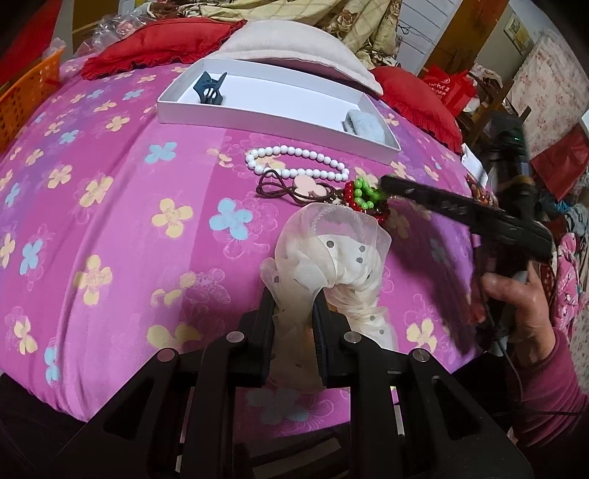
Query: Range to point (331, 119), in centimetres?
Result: around 33.4 cm
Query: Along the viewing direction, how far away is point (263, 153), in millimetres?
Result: around 237 mm
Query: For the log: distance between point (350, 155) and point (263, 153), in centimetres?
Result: around 12.8 cm
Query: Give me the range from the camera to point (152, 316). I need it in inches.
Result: around 5.2 in
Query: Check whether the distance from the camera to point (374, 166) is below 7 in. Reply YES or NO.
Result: NO
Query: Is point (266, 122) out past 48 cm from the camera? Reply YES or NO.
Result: NO
